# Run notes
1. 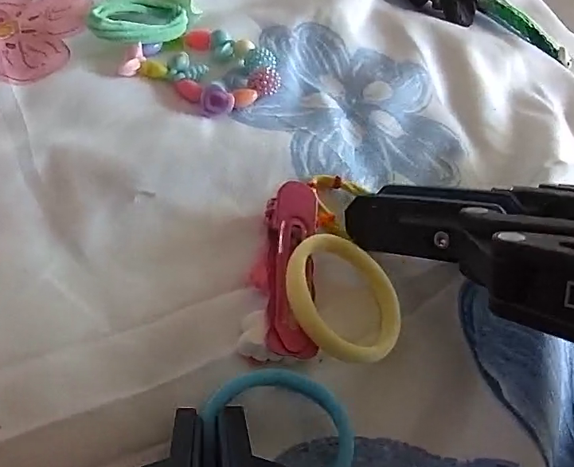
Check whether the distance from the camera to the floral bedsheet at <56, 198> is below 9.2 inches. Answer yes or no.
Yes
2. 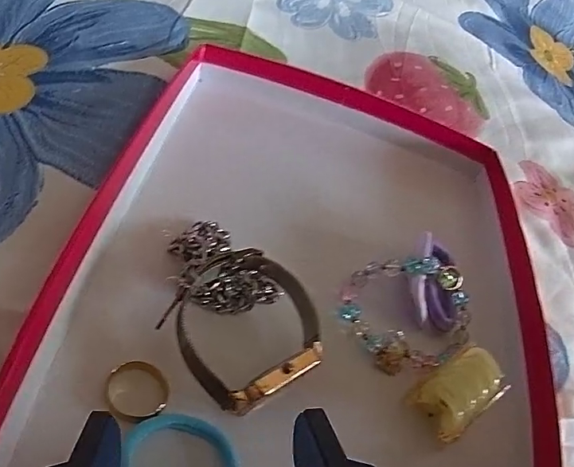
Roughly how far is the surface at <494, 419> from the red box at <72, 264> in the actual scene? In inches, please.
7.7 inches
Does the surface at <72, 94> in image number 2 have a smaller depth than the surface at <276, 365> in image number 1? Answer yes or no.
No
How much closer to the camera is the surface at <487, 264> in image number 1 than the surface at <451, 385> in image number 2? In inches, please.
2.9 inches
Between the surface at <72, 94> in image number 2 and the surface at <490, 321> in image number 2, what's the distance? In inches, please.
10.4 inches
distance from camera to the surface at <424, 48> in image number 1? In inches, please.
10.1 inches
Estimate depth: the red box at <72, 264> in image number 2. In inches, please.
6.6 inches
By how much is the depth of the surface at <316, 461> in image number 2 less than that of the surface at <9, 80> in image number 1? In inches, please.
3.2 inches
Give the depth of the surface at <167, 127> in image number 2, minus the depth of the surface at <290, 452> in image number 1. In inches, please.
5.7 inches
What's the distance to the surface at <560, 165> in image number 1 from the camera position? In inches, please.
8.2 inches
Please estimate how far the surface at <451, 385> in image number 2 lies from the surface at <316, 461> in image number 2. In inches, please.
3.9 inches
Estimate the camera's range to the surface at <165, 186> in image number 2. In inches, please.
9.3 inches
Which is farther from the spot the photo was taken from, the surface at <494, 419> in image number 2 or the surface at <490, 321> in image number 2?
The surface at <490, 321> in image number 2
